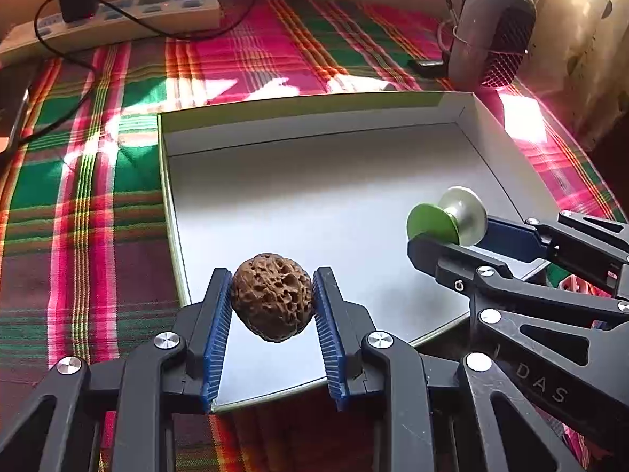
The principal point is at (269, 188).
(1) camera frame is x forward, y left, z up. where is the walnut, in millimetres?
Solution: (100, 0, -31)
